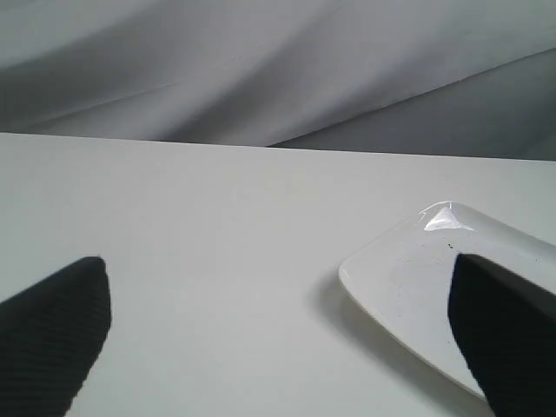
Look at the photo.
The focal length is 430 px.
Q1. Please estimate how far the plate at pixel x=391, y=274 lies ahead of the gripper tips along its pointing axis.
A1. Roughly 25.2 centimeters.

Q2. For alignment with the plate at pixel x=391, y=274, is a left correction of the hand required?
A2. No

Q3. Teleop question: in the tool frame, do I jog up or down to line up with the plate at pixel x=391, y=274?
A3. Down.

